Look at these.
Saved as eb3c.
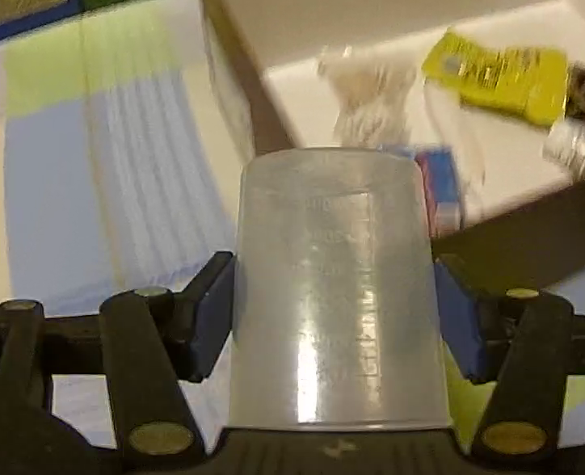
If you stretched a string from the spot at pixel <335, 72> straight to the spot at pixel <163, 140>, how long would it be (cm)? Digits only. 13.9
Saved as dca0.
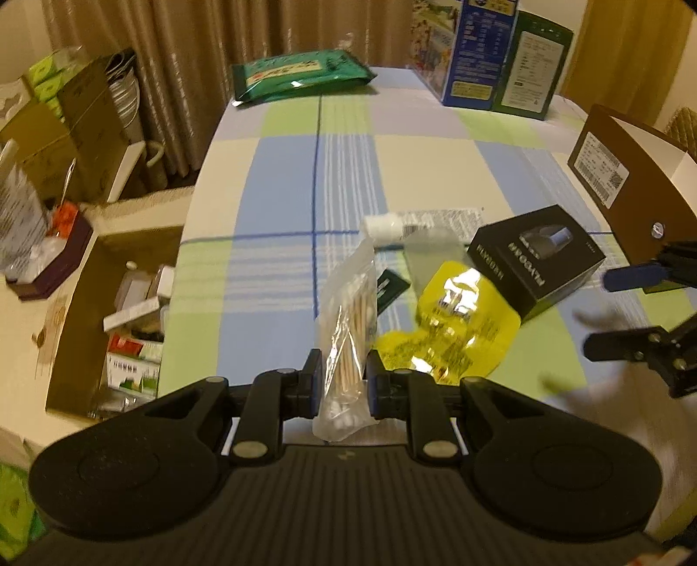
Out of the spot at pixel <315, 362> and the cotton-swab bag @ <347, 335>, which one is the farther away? cotton-swab bag @ <347, 335>
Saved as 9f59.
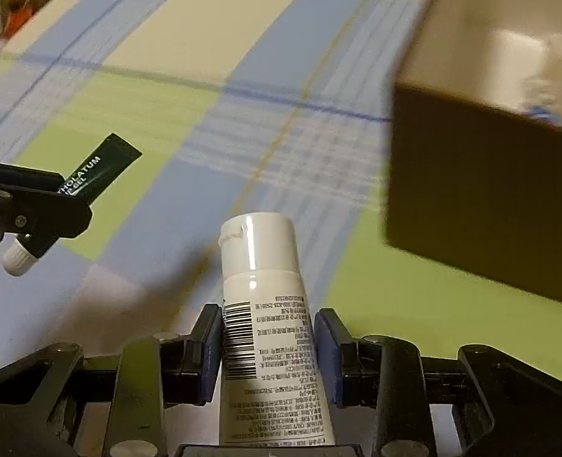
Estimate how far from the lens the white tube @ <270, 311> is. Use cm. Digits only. 12.5
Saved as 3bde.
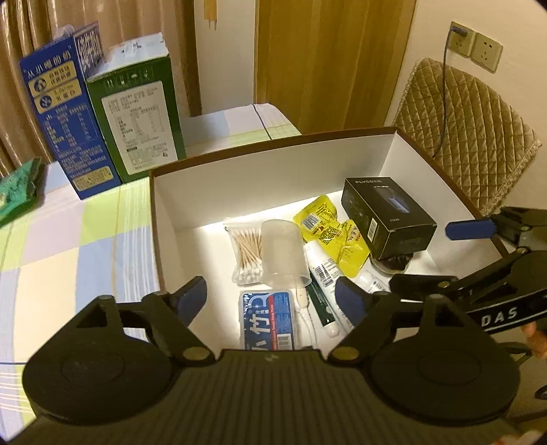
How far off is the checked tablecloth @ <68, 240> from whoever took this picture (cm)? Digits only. 31.4
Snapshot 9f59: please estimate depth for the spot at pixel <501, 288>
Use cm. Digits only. 24.1
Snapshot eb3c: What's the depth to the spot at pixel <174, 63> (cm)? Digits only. 45.7
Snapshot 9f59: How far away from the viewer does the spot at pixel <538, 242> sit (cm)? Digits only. 19.6
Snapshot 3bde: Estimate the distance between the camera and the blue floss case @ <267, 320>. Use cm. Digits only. 24.0
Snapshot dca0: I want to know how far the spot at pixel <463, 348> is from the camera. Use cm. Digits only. 20.9
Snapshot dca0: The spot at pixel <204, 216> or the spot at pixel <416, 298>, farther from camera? spot at pixel <204, 216>
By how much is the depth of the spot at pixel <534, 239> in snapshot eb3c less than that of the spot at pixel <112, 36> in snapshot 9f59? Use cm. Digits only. 17.6
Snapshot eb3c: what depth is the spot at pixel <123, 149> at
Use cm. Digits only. 40.7
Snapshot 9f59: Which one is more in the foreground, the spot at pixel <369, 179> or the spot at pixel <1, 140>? spot at pixel <369, 179>
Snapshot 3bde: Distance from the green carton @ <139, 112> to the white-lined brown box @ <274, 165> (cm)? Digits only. 21.6
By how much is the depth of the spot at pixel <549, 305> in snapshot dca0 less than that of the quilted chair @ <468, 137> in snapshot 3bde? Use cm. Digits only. 23.6
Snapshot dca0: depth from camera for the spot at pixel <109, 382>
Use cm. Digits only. 39.8
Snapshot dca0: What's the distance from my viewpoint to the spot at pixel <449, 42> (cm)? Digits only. 38.4
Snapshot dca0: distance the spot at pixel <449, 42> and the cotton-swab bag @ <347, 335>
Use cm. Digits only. 48.6
